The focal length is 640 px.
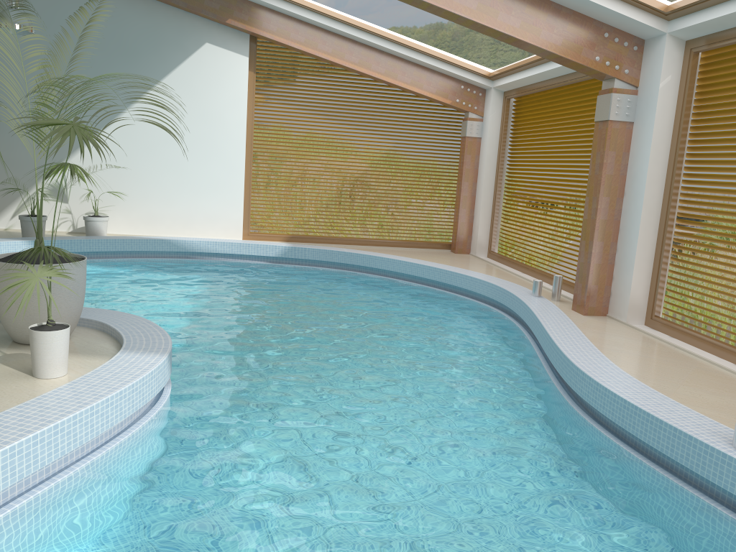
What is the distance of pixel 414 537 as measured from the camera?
3.12 metres

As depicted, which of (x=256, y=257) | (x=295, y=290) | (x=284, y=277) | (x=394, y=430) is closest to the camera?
(x=394, y=430)

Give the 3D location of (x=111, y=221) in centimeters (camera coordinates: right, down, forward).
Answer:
(-457, -97, 1135)

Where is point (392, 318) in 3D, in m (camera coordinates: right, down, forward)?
(0.29, 0.51, 7.67)

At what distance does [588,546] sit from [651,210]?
463 cm

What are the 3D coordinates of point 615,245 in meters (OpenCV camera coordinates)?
(2.81, -0.35, 7.24)

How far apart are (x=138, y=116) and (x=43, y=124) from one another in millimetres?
7979

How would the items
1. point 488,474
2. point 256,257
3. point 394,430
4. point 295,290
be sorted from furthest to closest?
1. point 256,257
2. point 295,290
3. point 394,430
4. point 488,474

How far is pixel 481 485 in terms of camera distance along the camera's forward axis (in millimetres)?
3683

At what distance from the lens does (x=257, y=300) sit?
814cm

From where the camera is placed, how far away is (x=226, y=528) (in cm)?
308

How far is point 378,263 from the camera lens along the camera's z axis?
10513mm

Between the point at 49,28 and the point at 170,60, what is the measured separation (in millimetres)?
1977

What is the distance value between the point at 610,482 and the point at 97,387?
3.15m

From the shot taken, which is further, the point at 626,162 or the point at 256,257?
the point at 256,257

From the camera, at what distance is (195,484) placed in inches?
137

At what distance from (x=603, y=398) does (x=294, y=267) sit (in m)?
6.98

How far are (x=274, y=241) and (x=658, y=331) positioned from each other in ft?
23.4

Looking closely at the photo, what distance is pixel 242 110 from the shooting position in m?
11.4

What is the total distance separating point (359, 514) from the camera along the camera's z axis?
3.29 metres

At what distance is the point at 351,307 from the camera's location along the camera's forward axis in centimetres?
806

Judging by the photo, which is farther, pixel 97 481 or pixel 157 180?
pixel 157 180

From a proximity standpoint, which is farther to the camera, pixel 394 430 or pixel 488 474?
pixel 394 430
